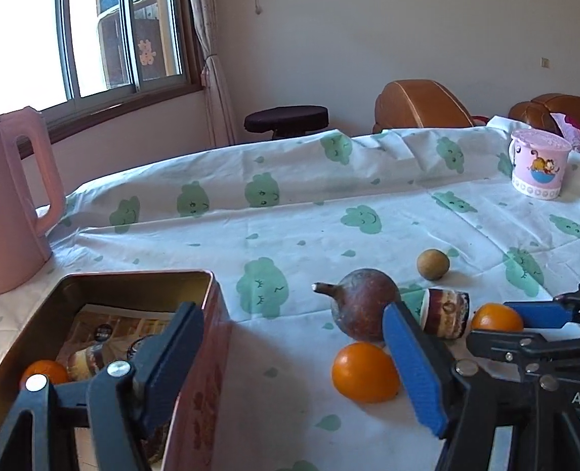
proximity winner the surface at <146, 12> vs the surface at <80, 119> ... the surface at <80, 119>
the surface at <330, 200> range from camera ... 38.9cm
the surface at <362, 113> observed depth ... 230.3cm
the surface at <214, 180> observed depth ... 39.0cm
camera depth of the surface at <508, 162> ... 41.1cm
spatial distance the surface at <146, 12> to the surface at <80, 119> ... 105.5cm
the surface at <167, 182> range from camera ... 38.8cm
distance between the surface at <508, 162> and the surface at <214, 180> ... 46.4cm
